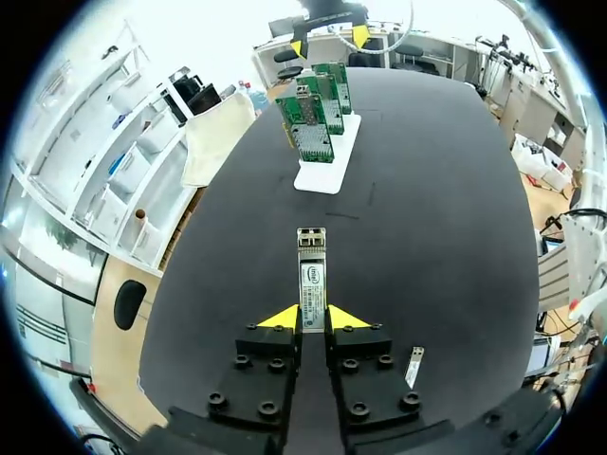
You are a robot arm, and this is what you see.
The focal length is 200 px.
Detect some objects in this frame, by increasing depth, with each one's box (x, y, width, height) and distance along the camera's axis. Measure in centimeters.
- green circuit board: [296, 72, 48, 63], 24.3 cm
- green circuit board: [276, 85, 59, 78], 24.5 cm
- green circuit board: [312, 63, 40, 52], 26.9 cm
- white plastic stand: [294, 113, 67, 81], 32.3 cm
- white storage bin: [138, 108, 40, 46], 95.4 cm
- white storage bin: [131, 219, 31, 45], 106.8 cm

